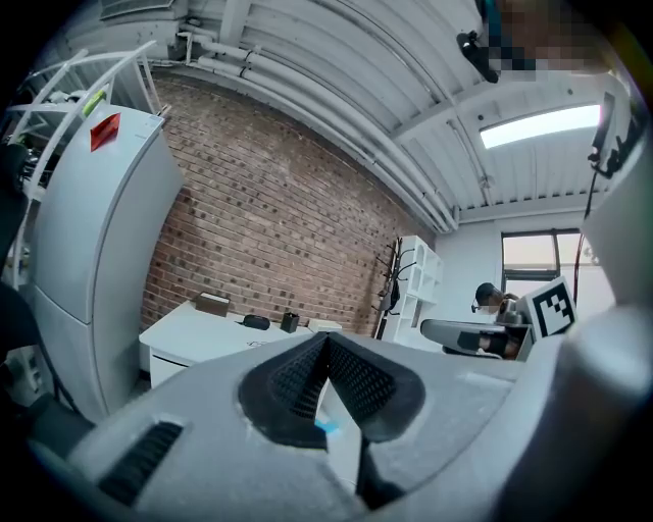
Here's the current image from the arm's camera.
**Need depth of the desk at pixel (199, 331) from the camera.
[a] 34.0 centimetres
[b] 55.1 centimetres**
[b] 55.1 centimetres

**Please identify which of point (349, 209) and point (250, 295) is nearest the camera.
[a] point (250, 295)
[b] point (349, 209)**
[a] point (250, 295)

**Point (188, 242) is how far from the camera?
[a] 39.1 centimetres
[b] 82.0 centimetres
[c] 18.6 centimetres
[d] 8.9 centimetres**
[b] 82.0 centimetres

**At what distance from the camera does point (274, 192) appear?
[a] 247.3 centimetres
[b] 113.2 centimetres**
[b] 113.2 centimetres

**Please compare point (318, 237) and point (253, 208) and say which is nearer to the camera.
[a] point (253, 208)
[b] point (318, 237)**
[a] point (253, 208)

